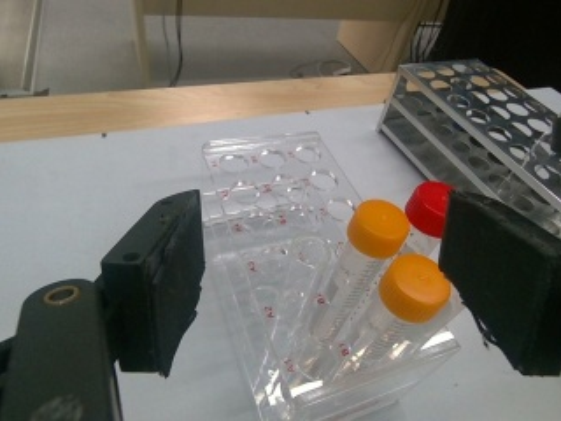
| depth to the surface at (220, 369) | 21.1cm. |
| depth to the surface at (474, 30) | 129.0cm. |
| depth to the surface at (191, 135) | 34.6cm. |
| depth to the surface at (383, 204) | 14.1cm. |
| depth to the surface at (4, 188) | 27.3cm. |
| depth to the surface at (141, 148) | 32.5cm. |
